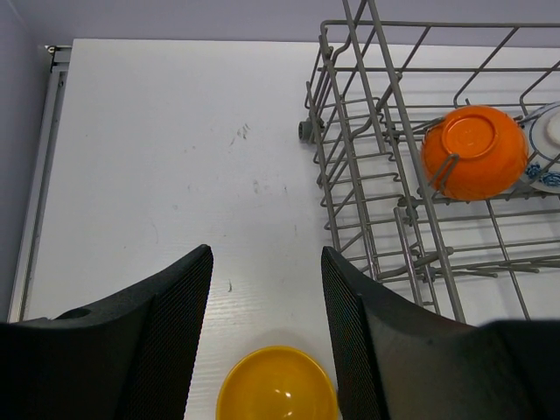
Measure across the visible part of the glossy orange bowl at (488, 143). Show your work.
Actual span ≈ 10.6 cm
Edge pixels: (474, 106), (474, 199)
Span in the image = 199 - 106 = 93 px
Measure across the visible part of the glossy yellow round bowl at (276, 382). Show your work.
Actual span ≈ 10.3 cm
Edge pixels: (223, 383), (331, 383)
Span in the image = 331 - 223 = 108 px
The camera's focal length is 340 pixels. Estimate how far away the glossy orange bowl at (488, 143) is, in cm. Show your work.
Distance = focal length · actual span / span in the image = 340 · 10.6 / 93 = 38.8 cm
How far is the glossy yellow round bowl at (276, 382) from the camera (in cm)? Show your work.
Distance = focal length · actual span / span in the image = 340 · 10.3 / 108 = 32.4 cm
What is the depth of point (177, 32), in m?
0.510
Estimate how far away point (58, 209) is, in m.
0.409
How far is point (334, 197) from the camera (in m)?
0.446
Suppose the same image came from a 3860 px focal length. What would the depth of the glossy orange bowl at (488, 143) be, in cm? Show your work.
Distance = focal length · actual span / span in the image = 3860 · 10.6 / 93 = 440.0 cm
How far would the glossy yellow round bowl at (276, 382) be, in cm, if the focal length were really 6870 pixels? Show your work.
Distance = focal length · actual span / span in the image = 6870 · 10.3 / 108 = 655.2 cm
